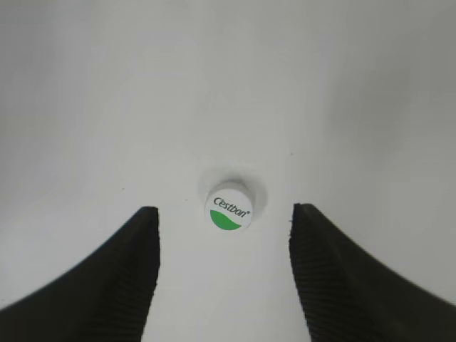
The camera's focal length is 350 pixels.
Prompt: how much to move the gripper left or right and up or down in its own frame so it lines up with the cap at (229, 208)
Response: It's 0.3 cm to the right and 2.2 cm down.

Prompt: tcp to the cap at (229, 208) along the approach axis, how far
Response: 4.9 cm or so.

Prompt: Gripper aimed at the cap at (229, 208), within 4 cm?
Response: Yes.

